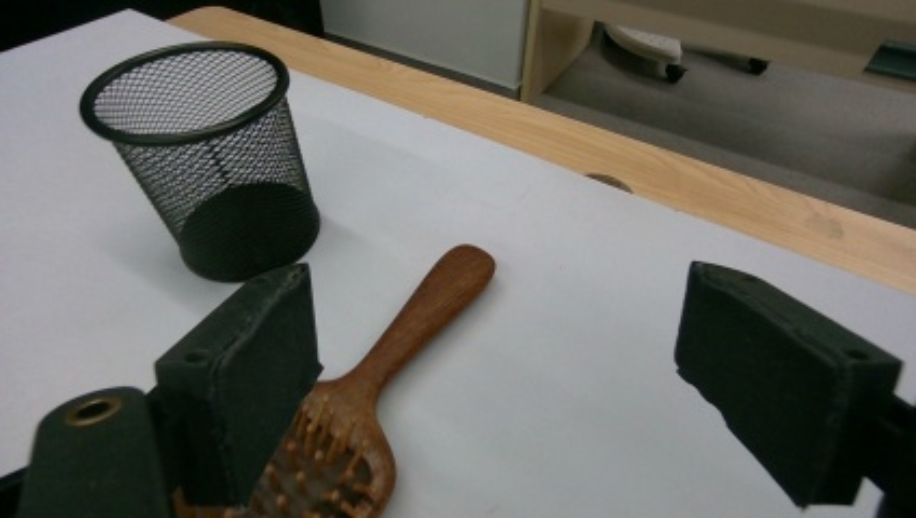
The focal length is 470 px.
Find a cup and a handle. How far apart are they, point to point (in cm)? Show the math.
Cup: pixel (186, 104), depth: about 25.7 cm
Handle: pixel (459, 275), depth: about 24.7 cm
Offset across the image: about 17.7 cm
Depth offset = 25.7 - 24.7 = 1.0 cm
Straight-line distance = sqrt(offset across the image^2 + depth offset^2) = sqrt(17.7^2 + 1.0^2) = 17.7 cm
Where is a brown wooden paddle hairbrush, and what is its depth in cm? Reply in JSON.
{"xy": [329, 473], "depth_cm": 17.8}
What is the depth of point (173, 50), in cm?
23.9
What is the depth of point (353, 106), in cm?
39.1
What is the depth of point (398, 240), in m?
0.289
